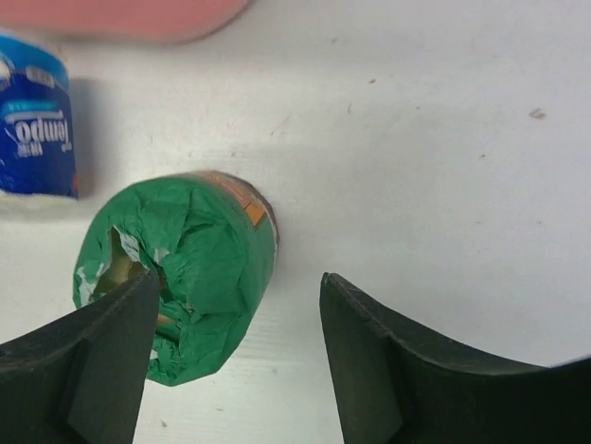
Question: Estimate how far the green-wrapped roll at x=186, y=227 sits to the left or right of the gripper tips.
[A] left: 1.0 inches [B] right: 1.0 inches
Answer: A

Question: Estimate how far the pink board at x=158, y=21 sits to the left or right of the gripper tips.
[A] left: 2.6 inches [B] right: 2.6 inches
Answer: A

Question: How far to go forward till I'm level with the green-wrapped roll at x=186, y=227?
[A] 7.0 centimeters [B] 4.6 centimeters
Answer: B

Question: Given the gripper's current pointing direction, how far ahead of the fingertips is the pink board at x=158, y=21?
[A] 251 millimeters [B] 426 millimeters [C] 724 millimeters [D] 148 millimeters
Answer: A

